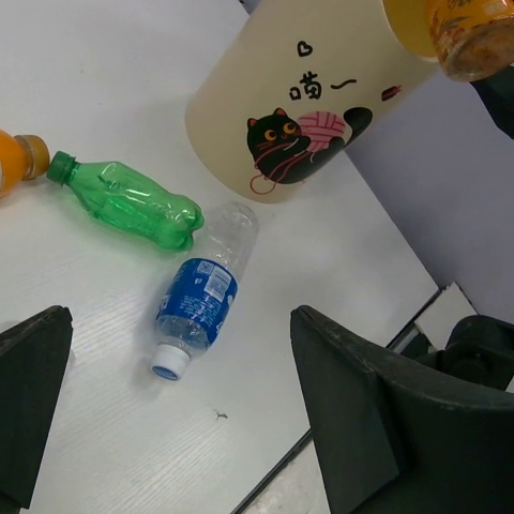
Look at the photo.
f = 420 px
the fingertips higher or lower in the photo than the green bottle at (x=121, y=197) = lower
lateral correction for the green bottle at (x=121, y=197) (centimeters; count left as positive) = 6.7
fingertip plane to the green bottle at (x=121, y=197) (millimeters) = 224
